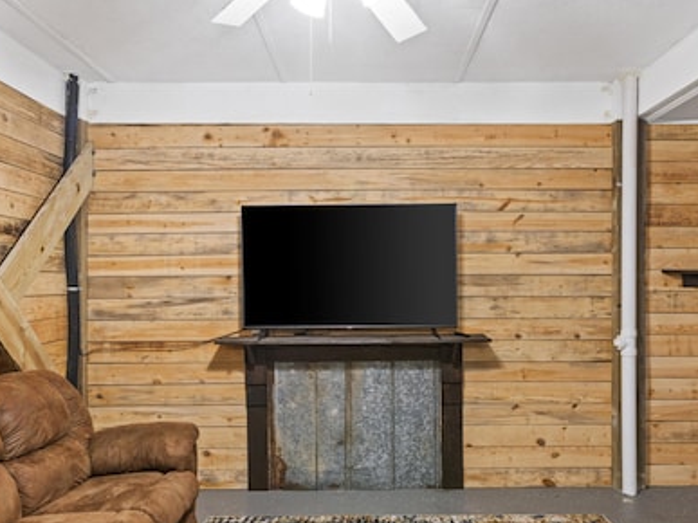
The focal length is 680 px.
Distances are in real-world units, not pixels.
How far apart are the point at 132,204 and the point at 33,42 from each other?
42.6 inches

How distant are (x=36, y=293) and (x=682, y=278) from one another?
12.9 feet

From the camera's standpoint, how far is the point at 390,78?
168 inches

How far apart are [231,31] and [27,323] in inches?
73.3

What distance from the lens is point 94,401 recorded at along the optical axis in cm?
437

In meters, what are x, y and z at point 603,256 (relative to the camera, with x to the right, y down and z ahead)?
(1.63, -0.03, 4.31)

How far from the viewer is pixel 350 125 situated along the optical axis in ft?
14.4

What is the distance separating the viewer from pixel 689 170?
4294 mm

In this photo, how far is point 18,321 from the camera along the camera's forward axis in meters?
3.49

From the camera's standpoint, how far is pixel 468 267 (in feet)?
14.2

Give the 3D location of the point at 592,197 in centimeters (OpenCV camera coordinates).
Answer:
(156, -41, 432)

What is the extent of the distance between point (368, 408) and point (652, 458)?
1.85m

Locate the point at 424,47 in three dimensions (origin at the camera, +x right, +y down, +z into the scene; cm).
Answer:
(42, -116, 375)

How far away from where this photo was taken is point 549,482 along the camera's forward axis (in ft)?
14.0

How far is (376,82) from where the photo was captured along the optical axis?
4.35m

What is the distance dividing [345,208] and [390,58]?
0.92m

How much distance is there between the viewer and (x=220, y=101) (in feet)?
14.4

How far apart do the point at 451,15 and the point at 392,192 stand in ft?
4.24
